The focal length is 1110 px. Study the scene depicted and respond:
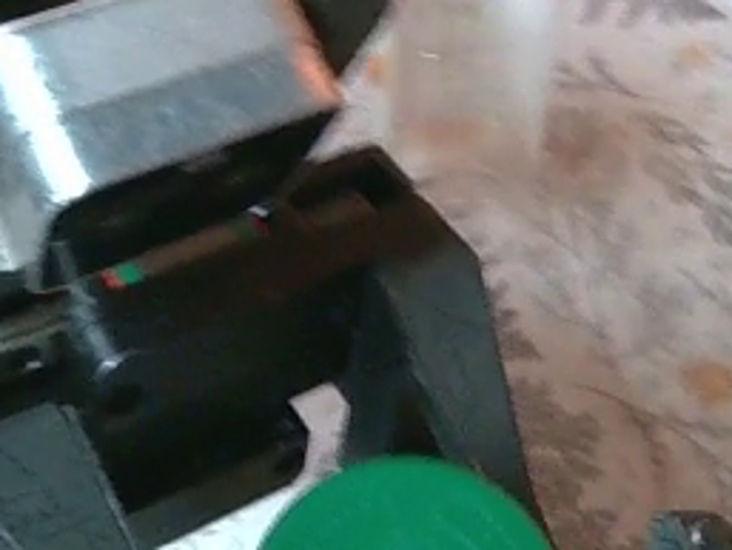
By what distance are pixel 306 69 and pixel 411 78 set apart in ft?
0.89

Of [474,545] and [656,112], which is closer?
[474,545]

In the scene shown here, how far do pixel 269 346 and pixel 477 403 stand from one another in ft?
0.12

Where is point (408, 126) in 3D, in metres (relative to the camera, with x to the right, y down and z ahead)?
(0.016, -0.058, 0.435)

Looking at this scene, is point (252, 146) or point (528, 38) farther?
point (528, 38)

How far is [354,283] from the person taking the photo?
7.83 inches

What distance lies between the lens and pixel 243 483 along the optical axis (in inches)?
8.88

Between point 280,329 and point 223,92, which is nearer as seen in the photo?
point 223,92

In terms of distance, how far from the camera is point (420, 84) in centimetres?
40.7

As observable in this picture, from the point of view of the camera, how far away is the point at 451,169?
1.607ft

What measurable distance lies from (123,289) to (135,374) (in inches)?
0.56

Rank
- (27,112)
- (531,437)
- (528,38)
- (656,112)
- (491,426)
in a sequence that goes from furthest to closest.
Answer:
(656,112)
(531,437)
(528,38)
(491,426)
(27,112)

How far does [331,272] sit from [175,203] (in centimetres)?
4.7

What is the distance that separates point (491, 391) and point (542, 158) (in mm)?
339

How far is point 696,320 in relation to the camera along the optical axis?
0.46 metres

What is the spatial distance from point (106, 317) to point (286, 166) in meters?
0.04

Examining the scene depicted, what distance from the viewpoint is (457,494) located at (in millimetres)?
144

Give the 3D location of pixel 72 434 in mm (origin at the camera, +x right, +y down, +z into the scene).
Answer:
(-44, 24, 165)

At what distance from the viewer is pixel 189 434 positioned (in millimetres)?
208

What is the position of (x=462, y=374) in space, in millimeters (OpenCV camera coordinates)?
(16, 17, 191)

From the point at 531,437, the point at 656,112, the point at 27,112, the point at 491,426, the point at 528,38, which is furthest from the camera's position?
the point at 656,112

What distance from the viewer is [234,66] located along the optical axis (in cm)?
13.4

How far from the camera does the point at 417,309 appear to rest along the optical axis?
7.60 inches
